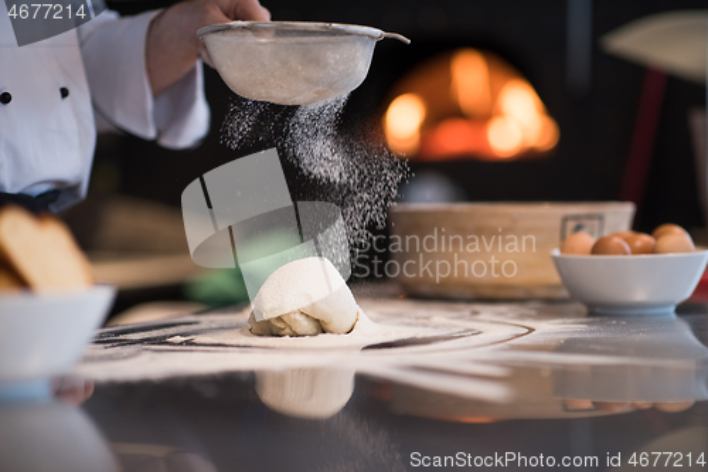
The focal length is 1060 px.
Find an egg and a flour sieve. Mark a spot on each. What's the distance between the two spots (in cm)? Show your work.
Egg: at (674, 244), depth ≈ 129.4 cm
Flour sieve: at (290, 58), depth ≈ 110.0 cm
Offset in the image plane ≈ 49.7 cm
Depth offset = 129.4 - 110.0 = 19.4 cm
Distance = √(offset in the image plane² + depth offset²) = √(49.7² + 19.4²) = 53.4 cm
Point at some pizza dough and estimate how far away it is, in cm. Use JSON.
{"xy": [303, 301], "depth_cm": 115.5}
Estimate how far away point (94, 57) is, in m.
1.506
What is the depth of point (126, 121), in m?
1.502
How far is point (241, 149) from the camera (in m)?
1.167
